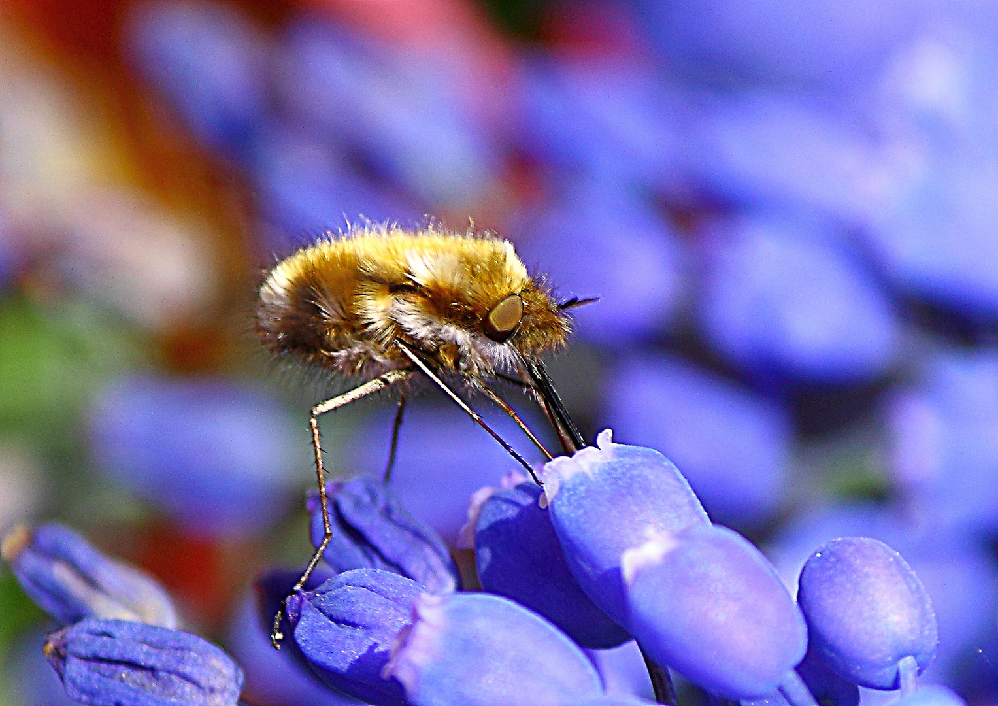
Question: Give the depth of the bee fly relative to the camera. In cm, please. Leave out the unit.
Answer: 6.8

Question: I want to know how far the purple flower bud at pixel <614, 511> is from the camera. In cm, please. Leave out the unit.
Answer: 5.4

